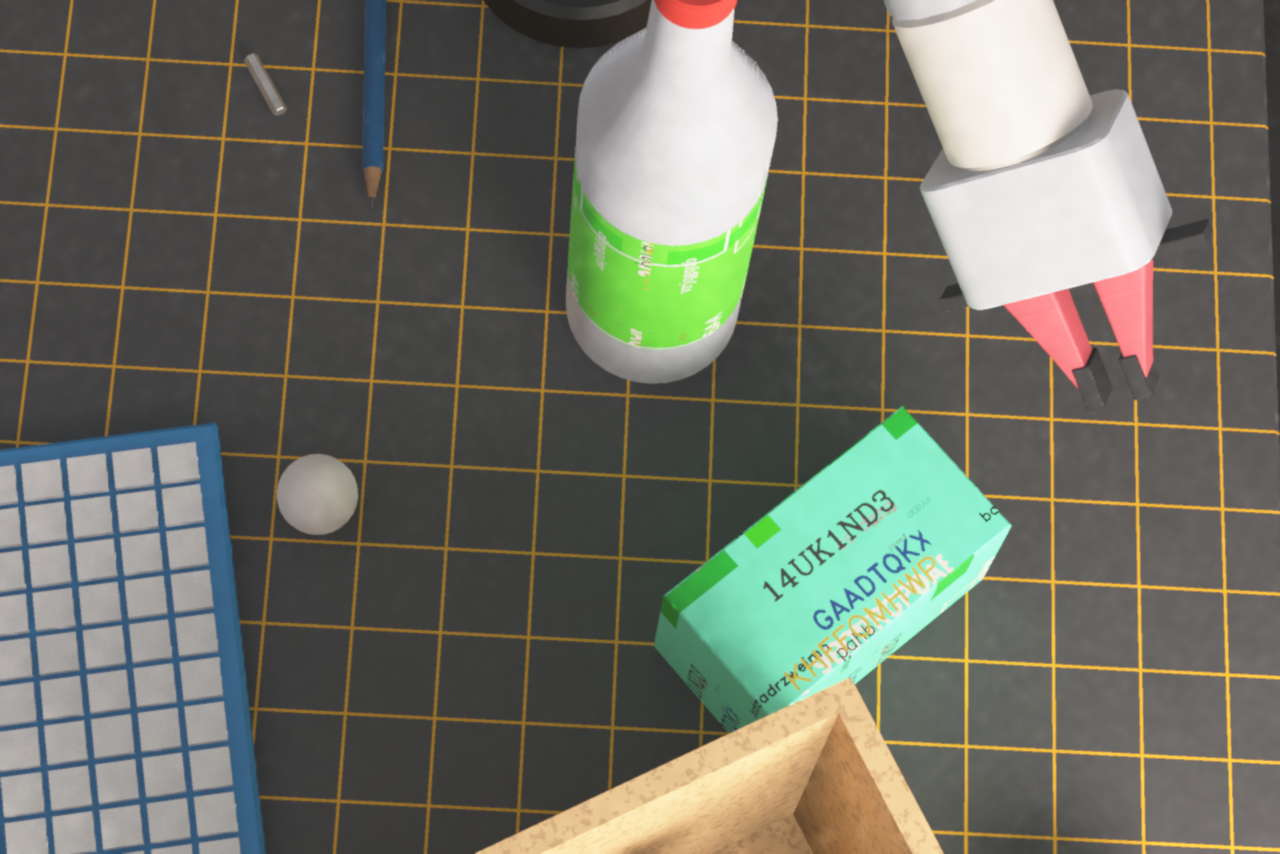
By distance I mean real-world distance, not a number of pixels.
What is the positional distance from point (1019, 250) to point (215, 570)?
360 millimetres

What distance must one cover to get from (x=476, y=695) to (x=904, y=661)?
0.181 m

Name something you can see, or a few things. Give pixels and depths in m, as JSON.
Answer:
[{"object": "ball", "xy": [317, 494], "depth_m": 1.210}]

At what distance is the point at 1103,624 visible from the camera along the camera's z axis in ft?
4.075

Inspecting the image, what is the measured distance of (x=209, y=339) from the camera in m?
1.267

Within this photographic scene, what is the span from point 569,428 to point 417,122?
16.1 cm

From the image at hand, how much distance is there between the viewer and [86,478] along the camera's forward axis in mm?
1224

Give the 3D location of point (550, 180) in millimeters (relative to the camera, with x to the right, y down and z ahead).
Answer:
(-40, -110, 1301)

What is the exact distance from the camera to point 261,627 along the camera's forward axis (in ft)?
4.014

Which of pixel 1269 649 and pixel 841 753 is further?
pixel 1269 649

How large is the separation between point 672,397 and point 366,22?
223 millimetres

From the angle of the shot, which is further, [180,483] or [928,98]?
[180,483]

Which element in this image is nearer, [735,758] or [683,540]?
[735,758]

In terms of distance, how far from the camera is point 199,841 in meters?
1.177

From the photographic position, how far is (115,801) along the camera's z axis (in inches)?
46.43

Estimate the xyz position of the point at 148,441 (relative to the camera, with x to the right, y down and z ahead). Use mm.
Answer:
(-208, 6, 1235)

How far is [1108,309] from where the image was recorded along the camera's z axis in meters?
1.151

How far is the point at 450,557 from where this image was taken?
1.238 metres
